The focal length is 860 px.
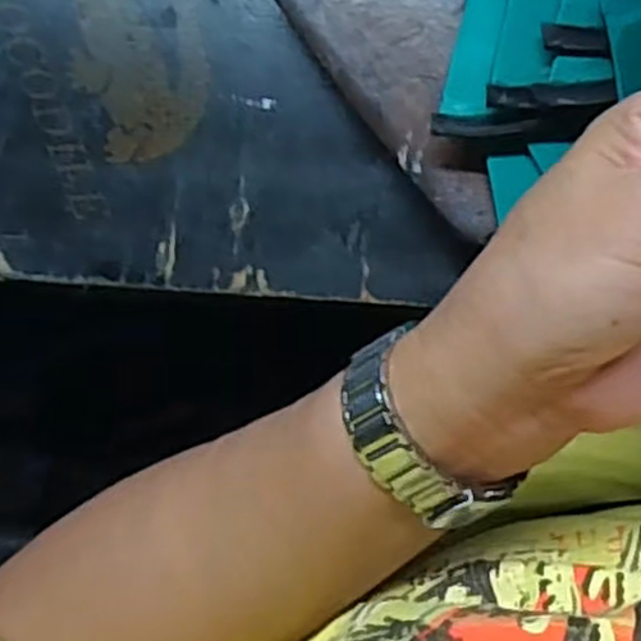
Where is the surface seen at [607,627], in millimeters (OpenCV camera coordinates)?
(71, 75, 213)

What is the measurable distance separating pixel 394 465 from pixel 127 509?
0.302 ft

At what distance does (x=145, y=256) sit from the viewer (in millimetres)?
348

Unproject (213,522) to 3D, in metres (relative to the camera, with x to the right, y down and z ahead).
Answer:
(-0.029, 0.058, 0.273)

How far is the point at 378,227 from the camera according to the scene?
1.095 feet

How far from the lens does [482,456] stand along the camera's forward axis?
9.27 inches

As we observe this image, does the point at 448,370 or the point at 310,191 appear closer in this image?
the point at 448,370

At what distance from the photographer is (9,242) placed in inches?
14.12

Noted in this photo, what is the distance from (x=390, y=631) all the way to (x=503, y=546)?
0.211 ft

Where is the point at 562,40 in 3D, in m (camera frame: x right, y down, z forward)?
(0.079, -0.092, 0.265)

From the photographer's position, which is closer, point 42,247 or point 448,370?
point 448,370

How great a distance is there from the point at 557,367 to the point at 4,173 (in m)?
0.244

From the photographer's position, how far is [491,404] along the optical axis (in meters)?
0.221

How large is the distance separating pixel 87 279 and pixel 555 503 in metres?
0.197

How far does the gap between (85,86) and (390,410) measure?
0.202 meters

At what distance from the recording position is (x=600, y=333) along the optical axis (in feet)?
0.656

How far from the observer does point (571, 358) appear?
0.206 metres

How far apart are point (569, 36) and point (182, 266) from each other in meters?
0.171

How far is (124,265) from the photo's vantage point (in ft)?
1.147

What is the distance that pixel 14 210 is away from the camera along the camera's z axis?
1.181 ft
